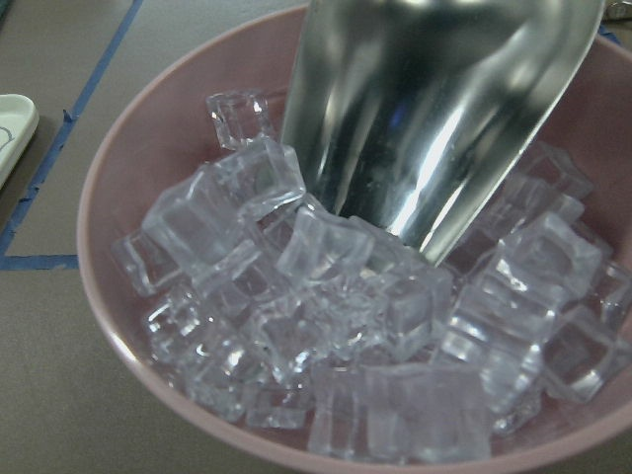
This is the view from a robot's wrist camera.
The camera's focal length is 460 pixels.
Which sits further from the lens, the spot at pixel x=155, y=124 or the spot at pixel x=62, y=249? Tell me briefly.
I'd go with the spot at pixel x=62, y=249.
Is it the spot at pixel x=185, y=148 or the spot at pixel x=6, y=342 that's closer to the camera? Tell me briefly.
The spot at pixel x=185, y=148 is closest.
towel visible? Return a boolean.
False
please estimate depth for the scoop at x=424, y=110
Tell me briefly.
5.5 inches or so.
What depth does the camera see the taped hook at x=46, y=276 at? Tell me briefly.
I can't tell, because I don't see any taped hook.
